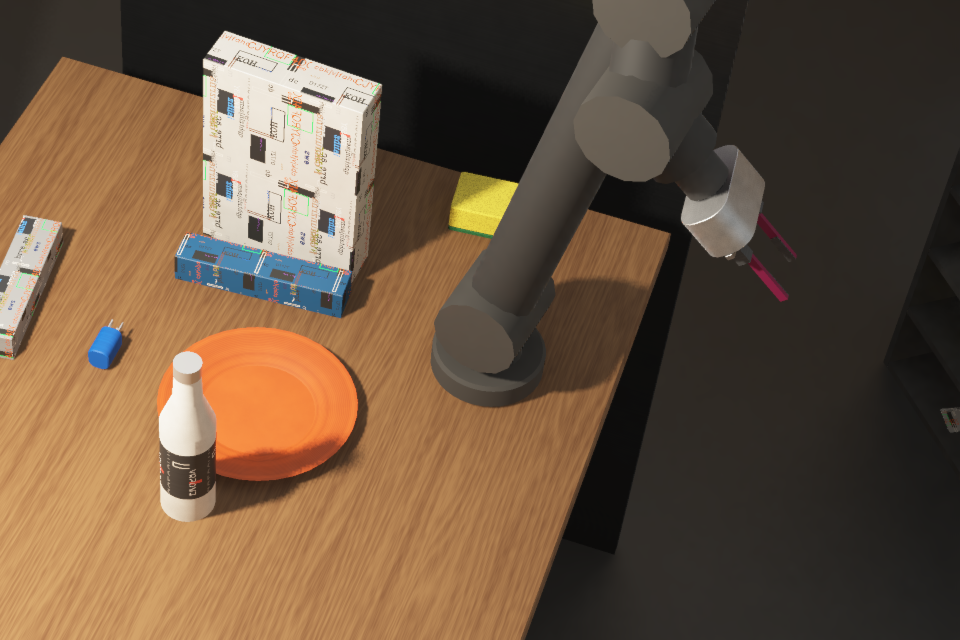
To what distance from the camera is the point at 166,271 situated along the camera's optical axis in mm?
2627

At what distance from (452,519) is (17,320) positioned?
1.814 feet

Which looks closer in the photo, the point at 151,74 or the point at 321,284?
the point at 321,284

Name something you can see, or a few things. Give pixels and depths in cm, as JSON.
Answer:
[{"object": "box", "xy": [288, 153], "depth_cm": 251.8}, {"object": "bottle", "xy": [187, 444], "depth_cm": 228.3}]

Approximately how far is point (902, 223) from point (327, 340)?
1.899 metres

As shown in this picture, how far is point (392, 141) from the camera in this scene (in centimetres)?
308.3

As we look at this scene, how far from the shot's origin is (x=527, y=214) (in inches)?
91.42

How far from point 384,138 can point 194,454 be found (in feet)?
2.943

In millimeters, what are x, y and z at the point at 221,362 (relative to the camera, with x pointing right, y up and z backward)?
(-299, -49, -2528)

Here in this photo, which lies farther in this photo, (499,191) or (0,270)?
(499,191)

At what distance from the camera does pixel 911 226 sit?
4.181m

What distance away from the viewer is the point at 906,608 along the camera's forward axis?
357.4 cm

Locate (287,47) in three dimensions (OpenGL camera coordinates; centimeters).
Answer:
(-26.6, 37.7, -301.8)

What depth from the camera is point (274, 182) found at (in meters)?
2.561

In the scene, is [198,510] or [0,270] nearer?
[198,510]

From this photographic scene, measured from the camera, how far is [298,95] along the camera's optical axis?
8.030ft

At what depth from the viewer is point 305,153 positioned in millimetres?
2508

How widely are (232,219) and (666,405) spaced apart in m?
1.365
